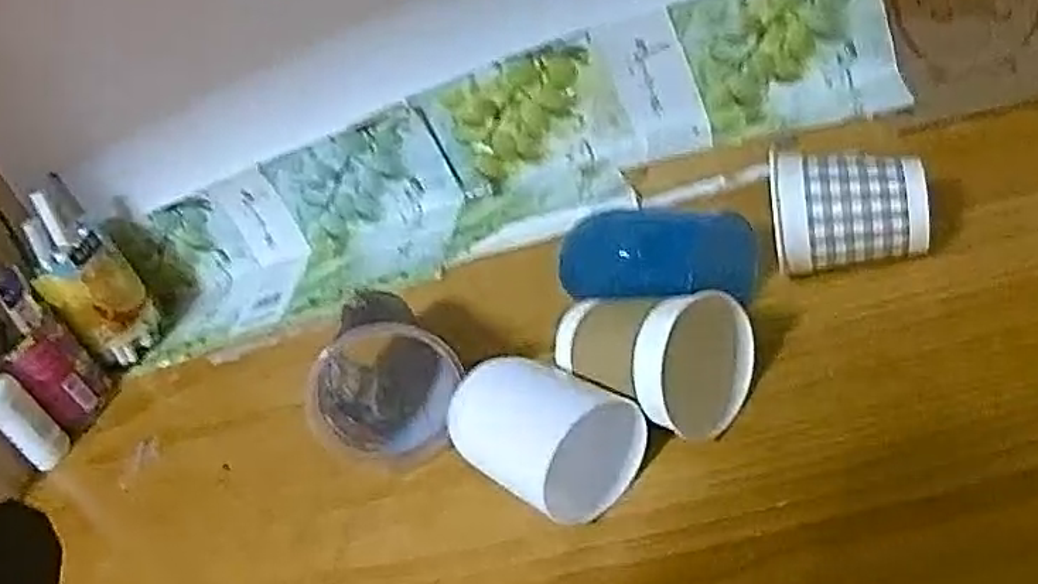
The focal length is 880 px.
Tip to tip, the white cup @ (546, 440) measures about 94 mm.
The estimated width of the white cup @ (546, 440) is 59 mm.
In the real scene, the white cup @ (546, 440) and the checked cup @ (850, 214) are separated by 195 mm, point to point.
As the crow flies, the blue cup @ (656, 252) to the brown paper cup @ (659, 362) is 86 mm.
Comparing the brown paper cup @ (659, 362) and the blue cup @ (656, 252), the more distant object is the blue cup.
